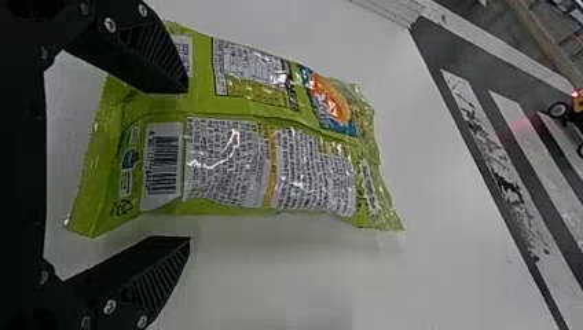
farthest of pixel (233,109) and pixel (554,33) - pixel (554,33)
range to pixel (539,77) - 4.22 meters
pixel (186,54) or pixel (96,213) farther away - pixel (186,54)
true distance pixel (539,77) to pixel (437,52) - 2.60 meters
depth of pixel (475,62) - 3.15 meters
